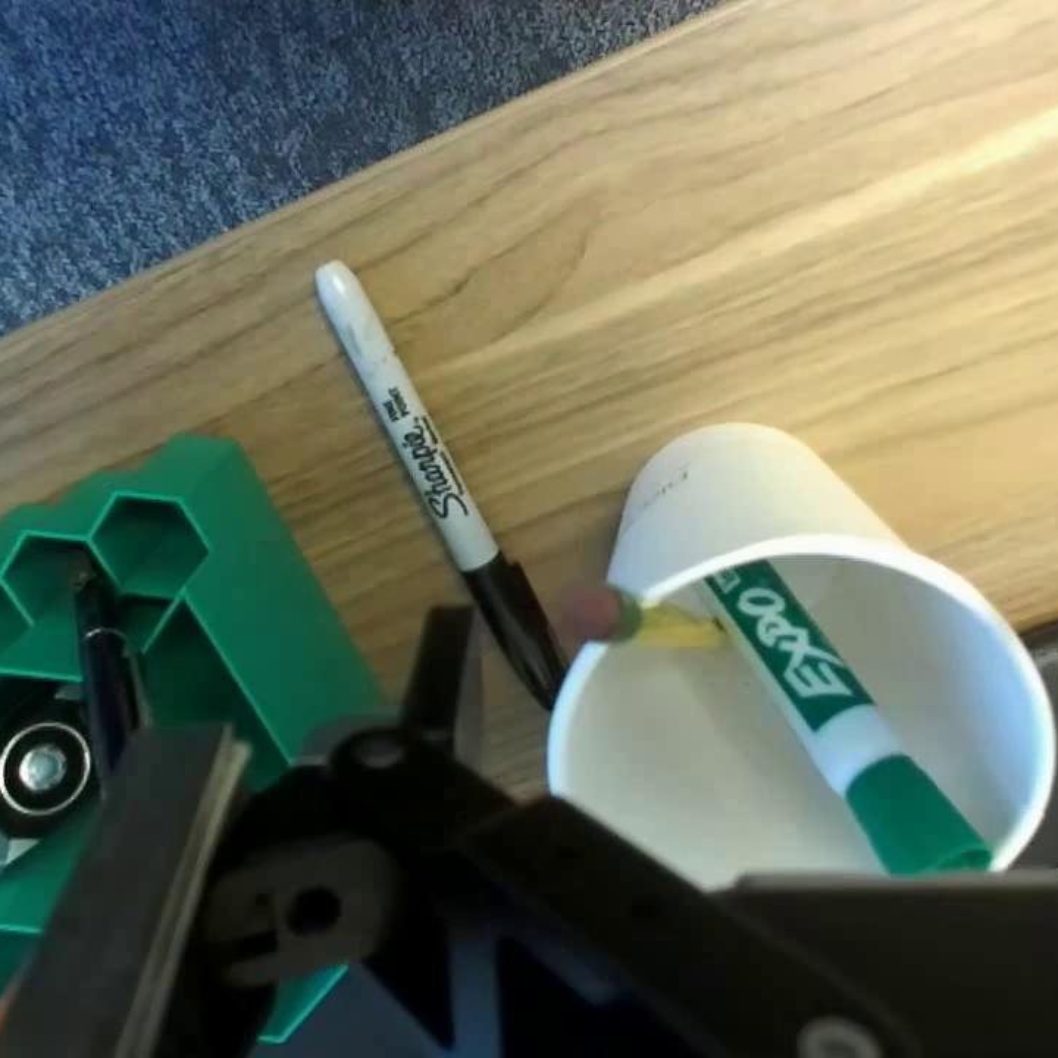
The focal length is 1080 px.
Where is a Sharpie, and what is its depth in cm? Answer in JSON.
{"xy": [490, 570], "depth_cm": 29.5}
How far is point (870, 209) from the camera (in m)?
0.27
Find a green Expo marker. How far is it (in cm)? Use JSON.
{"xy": [920, 835], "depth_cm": 20.1}
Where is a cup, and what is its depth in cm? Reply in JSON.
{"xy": [679, 761], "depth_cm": 23.3}
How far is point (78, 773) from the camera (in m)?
0.27
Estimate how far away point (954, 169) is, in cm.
26.1
